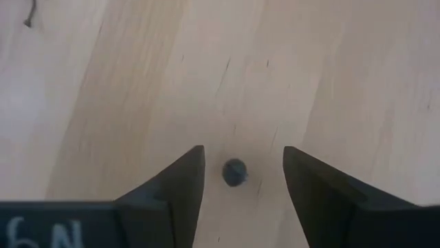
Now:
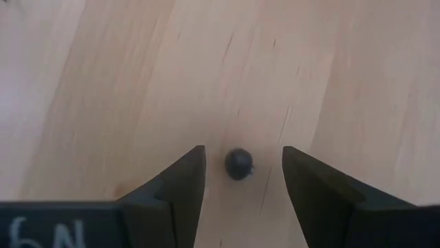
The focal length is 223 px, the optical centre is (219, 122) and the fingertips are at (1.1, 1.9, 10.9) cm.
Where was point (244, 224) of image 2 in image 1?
[239, 224]
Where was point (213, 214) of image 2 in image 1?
[212, 215]
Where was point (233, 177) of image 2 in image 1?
[229, 184]
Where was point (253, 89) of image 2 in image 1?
[248, 105]
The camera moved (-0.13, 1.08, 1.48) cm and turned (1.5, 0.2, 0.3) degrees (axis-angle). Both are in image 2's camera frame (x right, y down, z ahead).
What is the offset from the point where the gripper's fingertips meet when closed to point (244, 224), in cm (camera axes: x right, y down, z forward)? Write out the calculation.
Same point in image 1: (239, 224)
Lens distortion: small
Corrected for the turn = (239, 224) rotated by (-1.5, -0.2, -0.3) degrees = (239, 231)
Parallax in y = 231 - 224 = 7 px, too small to triangulate
Estimated depth: about 11.1 cm
Right of the camera = (x - centre x) * depth / focal length = (244 - 219) * 11.1 / 223 = 1.2 cm
Down from the camera = (y - centre y) * depth / focal length = (224 - 122) * 11.1 / 223 = 5.1 cm
From the fingertips = (right, down, depth) - fingertips = (1.2, 5.1, 11.1) - (1.1, 1.9, 10.9) = (0.1, 3.2, 0.2) cm
If I closed now, would that point be between the fingertips? no
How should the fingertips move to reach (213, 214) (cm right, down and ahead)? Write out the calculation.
Same point in image 1: (212, 215)
Lens distortion: small
Corrected for the turn = (212, 215) rotated by (-1.5, -0.2, -0.3) degrees = (212, 222)
Parallax in y = 222 - 214 = 8 px, too small to triangulate
Estimated depth: about 11.1 cm
Right of the camera = (x - centre x) * depth / focal length = (213 - 219) * 11.1 / 223 = -0.3 cm
Down from the camera = (y - centre y) * depth / focal length = (214 - 122) * 11.1 / 223 = 4.6 cm
From the fingertips = (right, down, depth) - fingertips = (-0.3, 4.6, 11.1) - (1.1, 1.9, 10.9) = (-1.4, 2.7, 0.2) cm
If I closed now, would that point be between the fingertips? no
